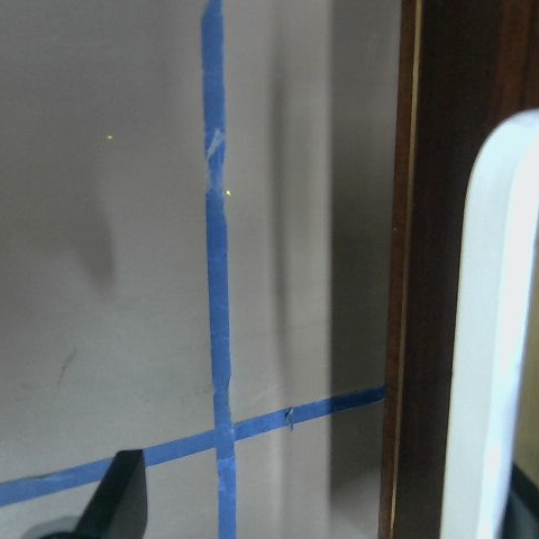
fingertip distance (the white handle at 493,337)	2.7 inches
